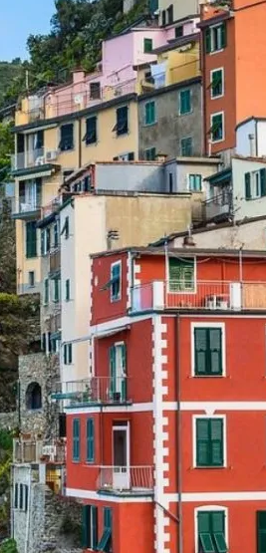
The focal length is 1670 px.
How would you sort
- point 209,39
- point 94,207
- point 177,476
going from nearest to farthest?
point 177,476 → point 94,207 → point 209,39

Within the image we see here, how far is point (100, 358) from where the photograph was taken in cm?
5306

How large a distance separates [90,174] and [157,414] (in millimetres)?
22258

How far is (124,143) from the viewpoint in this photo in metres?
76.6

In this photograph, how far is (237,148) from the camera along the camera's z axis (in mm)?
68680

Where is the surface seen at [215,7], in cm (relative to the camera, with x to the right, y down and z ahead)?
(387, -1258, 7787)

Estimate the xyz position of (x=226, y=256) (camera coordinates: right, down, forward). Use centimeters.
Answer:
(286, -61, 5098)

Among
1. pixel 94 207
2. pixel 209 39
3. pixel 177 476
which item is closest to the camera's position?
pixel 177 476

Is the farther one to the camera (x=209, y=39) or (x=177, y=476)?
(x=209, y=39)

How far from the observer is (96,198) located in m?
60.8

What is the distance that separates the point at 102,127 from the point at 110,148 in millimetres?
1409

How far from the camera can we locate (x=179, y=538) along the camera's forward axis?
4700 cm

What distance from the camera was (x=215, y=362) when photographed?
48.1 m

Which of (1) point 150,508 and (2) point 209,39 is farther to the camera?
(2) point 209,39

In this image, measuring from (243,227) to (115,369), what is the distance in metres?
8.11

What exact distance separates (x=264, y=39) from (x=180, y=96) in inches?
194

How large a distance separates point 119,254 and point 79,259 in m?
8.83

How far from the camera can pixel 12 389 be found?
236 feet

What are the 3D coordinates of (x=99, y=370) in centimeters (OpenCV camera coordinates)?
(-108, 298, 5310)

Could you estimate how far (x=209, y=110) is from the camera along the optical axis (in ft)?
237

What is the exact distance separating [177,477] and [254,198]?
1682 cm

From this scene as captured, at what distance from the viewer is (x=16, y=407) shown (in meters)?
70.6

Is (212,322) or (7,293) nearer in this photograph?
(212,322)
